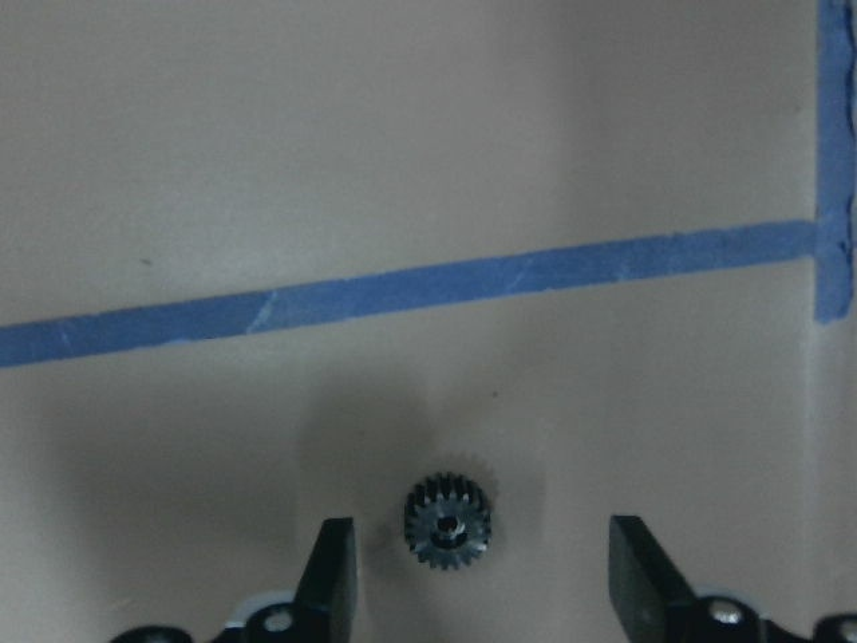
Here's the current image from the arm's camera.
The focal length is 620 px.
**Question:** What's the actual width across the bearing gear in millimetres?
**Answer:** Maybe 21 mm.

